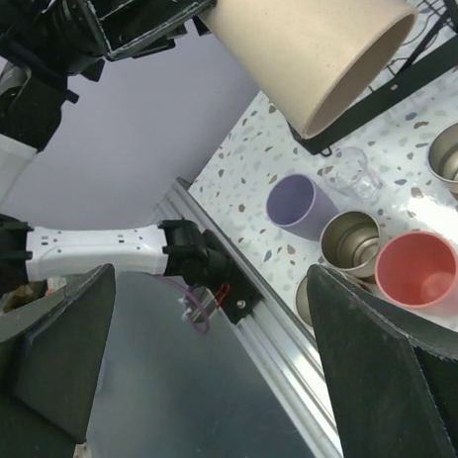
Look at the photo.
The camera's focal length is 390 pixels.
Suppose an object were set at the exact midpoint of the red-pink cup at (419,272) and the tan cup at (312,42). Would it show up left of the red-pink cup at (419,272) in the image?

yes

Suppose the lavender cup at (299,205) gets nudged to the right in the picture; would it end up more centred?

no

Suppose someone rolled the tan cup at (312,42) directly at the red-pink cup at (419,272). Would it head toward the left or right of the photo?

right

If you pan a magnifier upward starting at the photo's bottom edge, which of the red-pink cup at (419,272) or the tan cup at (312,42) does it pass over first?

the red-pink cup

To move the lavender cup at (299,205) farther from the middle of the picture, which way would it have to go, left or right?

right

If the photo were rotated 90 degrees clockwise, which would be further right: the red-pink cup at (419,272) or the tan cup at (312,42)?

the tan cup

